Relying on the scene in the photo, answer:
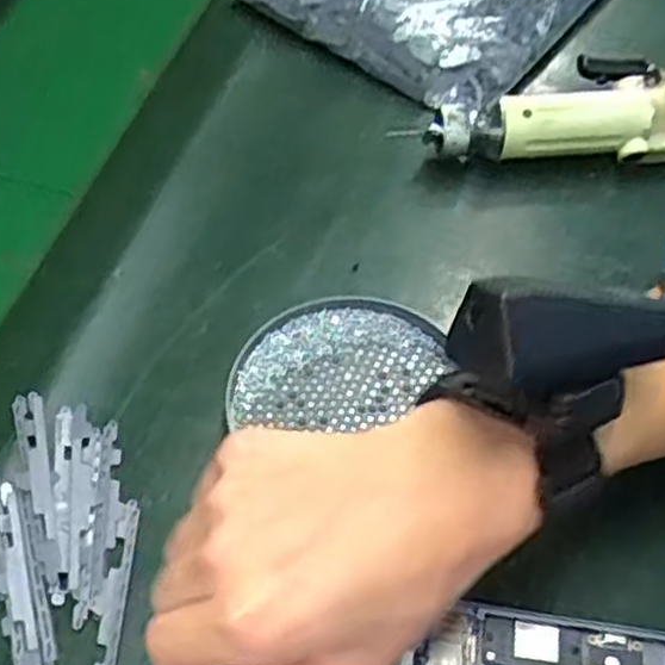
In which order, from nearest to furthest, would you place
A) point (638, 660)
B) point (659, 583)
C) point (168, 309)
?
point (638, 660)
point (659, 583)
point (168, 309)

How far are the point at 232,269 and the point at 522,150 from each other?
176 millimetres

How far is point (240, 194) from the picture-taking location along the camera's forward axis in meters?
0.479

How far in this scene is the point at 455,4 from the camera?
1.754ft

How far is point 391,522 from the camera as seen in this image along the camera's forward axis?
271 mm

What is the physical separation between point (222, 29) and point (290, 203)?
143 millimetres

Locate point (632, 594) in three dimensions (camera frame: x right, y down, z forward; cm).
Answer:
(13.1, 11.5, 37.2)

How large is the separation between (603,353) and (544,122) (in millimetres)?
249

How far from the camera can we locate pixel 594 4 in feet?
1.997

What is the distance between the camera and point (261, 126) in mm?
504

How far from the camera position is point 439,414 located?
0.298 meters

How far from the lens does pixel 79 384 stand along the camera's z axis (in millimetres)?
404

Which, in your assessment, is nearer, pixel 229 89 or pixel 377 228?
pixel 377 228

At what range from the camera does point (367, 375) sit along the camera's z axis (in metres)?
0.413

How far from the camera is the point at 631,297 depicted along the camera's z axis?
28.2 centimetres

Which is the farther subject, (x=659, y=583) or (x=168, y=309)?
(x=168, y=309)

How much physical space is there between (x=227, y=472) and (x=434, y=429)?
7.3 cm

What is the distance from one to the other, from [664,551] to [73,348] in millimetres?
291

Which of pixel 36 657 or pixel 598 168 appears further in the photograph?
pixel 598 168

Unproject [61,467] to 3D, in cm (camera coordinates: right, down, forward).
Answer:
(-12.5, 6.2, 37.8)

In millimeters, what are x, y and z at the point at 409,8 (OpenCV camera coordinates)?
(43, -188, 529)

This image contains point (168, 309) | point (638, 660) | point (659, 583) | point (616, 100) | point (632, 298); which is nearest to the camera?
point (632, 298)
